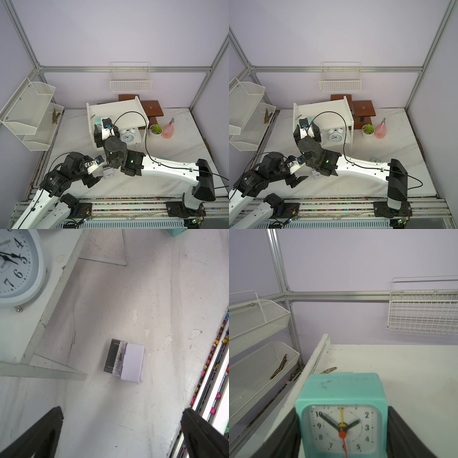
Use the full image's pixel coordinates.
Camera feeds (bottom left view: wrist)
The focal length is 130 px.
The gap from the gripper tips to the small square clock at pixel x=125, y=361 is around 0.122 m.
